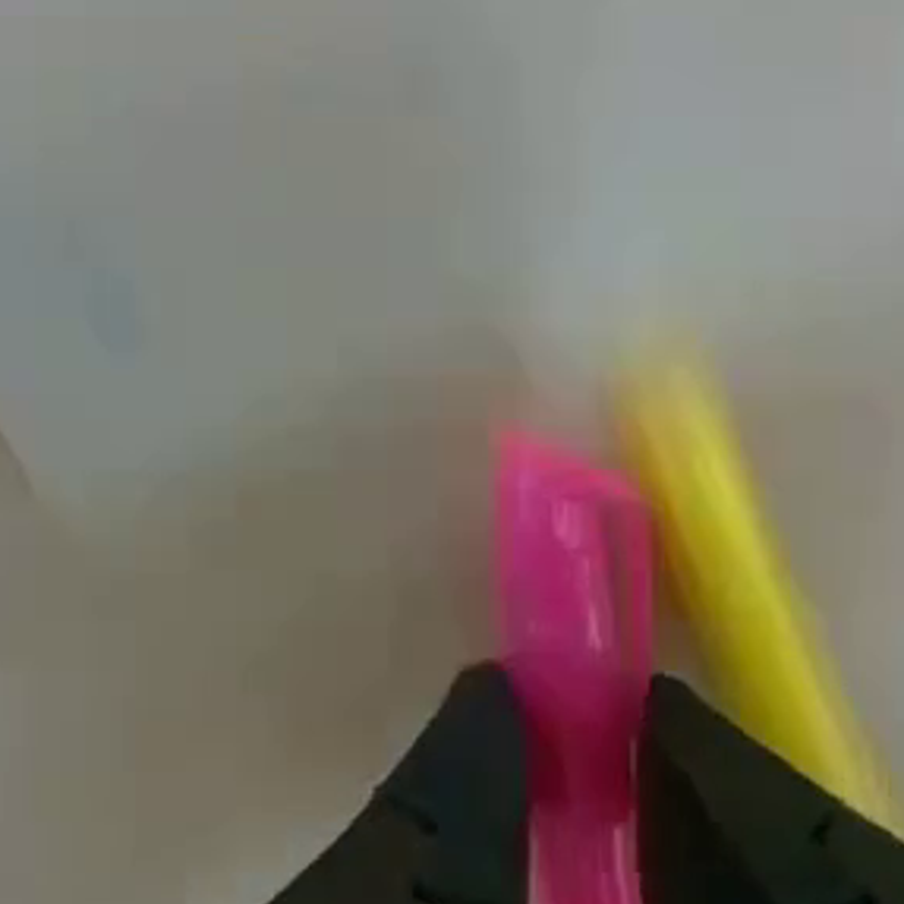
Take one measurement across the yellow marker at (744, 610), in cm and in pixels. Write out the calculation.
Physical span ≈ 1.1 cm
Edges: (698, 631), (793, 589)
Span in pixels = sqrt((793 - 698)^2 + (631 - 589)^2) = 104 px
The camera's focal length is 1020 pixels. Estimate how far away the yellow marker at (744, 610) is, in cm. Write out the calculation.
Depth = focal length * physical span / span in pixels = 1020 * 1.1 / 104 = 10.8 cm
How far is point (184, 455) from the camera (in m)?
0.101
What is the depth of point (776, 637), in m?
0.107
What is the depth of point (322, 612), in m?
0.107
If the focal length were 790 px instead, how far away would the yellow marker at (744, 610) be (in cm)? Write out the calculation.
Depth = focal length * physical span / span in pixels = 790 * 1.1 / 104 = 8.4 cm
